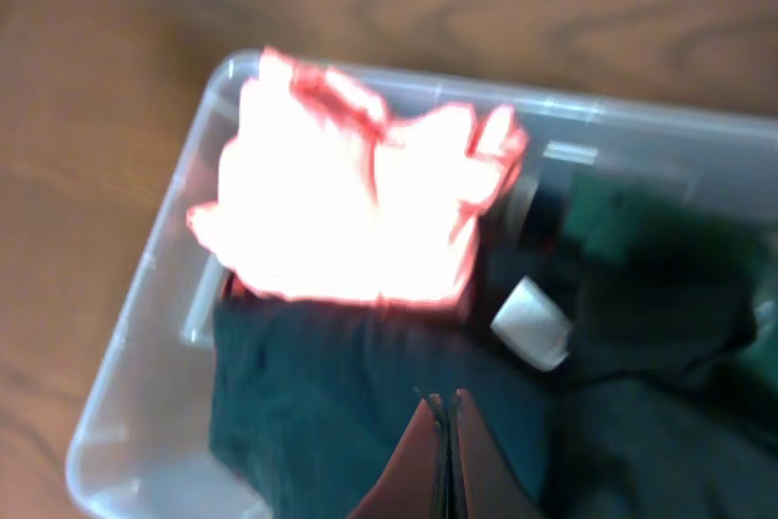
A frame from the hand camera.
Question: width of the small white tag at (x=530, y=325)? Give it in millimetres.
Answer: Something like 34 millimetres.

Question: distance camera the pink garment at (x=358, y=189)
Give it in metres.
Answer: Looks like 0.226 metres.

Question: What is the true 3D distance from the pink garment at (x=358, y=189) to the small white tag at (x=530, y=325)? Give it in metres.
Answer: That's roughly 0.104 metres.

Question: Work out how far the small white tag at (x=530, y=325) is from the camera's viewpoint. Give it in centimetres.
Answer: Maybe 19.8 centimetres.

